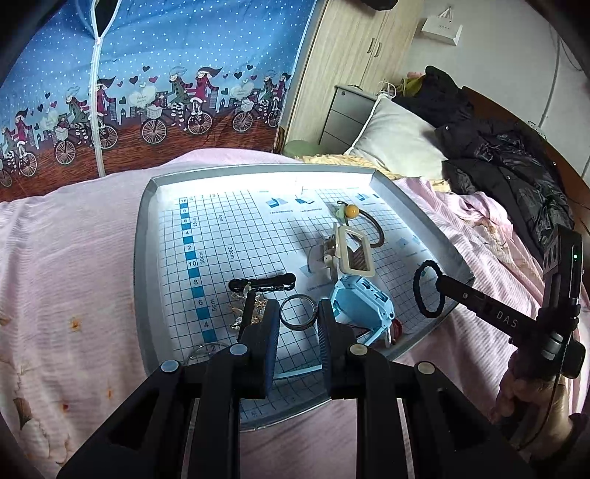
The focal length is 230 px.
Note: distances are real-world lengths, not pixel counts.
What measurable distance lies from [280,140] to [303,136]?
0.435 ft

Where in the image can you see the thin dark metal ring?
(298, 311)

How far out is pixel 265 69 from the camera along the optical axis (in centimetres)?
65.7

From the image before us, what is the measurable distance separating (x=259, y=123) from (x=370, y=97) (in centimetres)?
50.6

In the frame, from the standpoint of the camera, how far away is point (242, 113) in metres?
0.769

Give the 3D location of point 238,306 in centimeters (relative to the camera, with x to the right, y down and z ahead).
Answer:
(-4.6, 4.6, 17.4)

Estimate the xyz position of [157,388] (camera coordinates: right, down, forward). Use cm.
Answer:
(-4.6, 4.6, 5.3)

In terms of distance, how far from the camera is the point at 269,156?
0.368 metres

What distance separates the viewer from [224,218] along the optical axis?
234 millimetres

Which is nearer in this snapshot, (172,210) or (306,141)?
(172,210)

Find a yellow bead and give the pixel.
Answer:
[351,212]

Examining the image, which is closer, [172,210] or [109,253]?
[109,253]

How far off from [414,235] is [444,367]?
0.201m

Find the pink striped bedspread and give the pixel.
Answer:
(74, 236)

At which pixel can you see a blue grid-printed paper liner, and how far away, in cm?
(174, 254), 18.8 cm

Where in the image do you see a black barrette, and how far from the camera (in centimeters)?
(262, 284), 19.0 centimeters

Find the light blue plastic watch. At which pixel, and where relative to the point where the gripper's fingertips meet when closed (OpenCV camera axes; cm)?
[363,299], offset (5.2, 0.4, 3.5)

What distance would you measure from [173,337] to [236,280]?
0.072 m

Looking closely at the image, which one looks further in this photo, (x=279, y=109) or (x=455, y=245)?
(x=279, y=109)

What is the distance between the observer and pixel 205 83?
1.889ft

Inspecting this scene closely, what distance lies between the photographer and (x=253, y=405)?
12.5 cm

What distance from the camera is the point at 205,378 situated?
61 millimetres

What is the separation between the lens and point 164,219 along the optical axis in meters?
0.213
